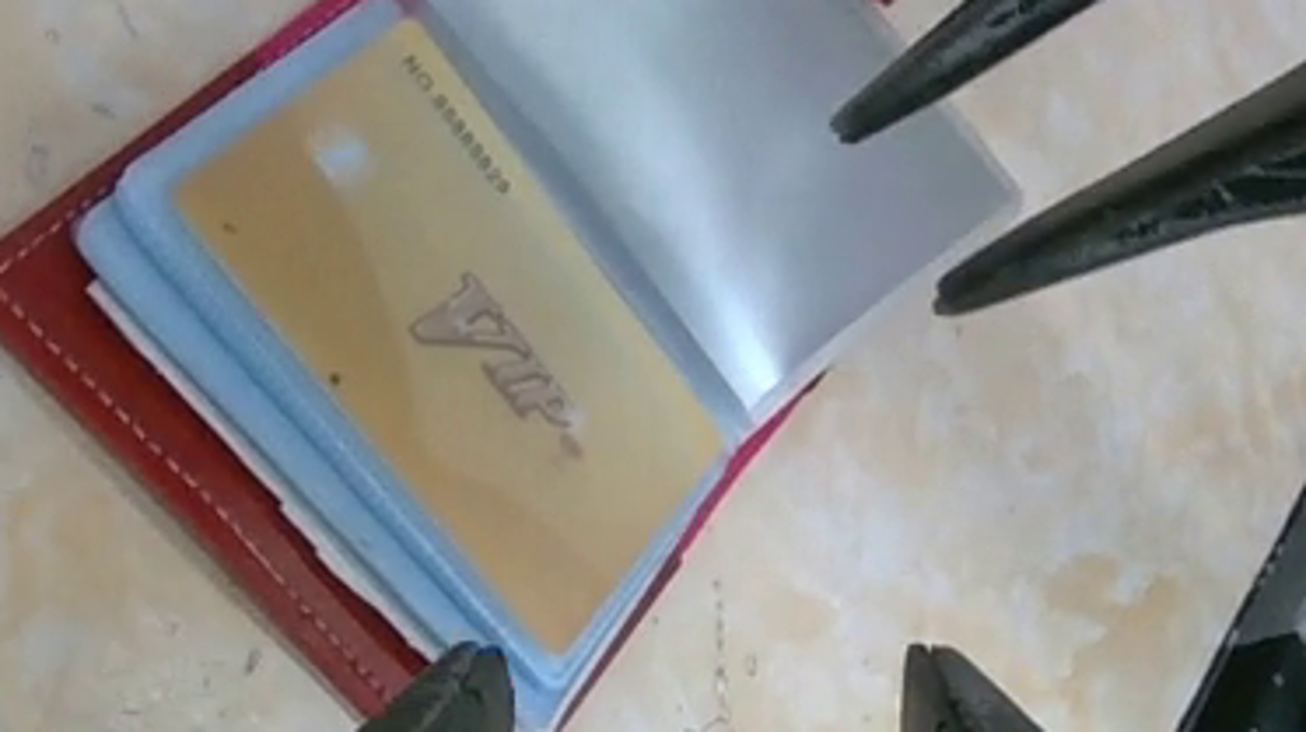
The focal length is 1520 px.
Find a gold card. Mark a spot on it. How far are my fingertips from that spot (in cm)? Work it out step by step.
Where the fingertips would meet: at (700, 684), depth ~ 14.9 cm
Gold card: at (372, 208), depth ~ 21.8 cm
Ahead = object depth - fingertip depth = 21.8 - 14.9 = 6.9 cm
Right of the fingertips ~ -4.7 cm
Down from the fingertips ~ -6.0 cm
Straight-line distance = sqrt(ahead**2 + right**2 + down**2) = sqrt(6.9**2 + (-4.7)**2 + (-6.0)**2) = 10.3 cm
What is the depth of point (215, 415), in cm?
19.9
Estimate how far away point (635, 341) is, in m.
0.247
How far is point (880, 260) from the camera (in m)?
0.275
